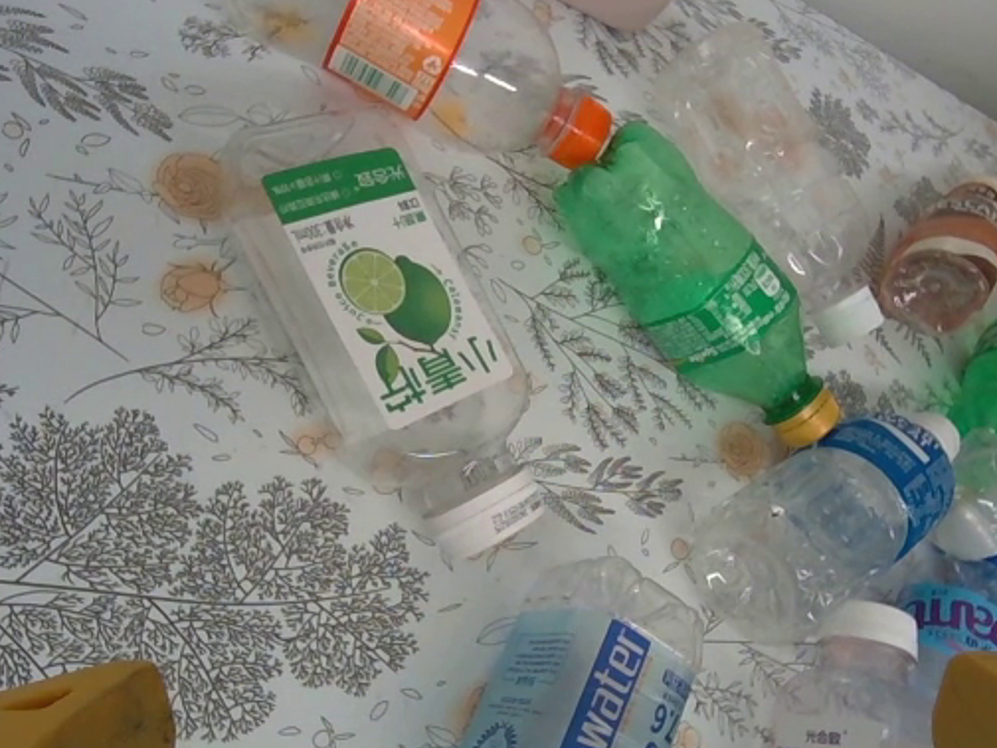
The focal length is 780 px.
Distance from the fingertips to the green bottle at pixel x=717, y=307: 25.1 cm.
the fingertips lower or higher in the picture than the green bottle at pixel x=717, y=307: Lower.
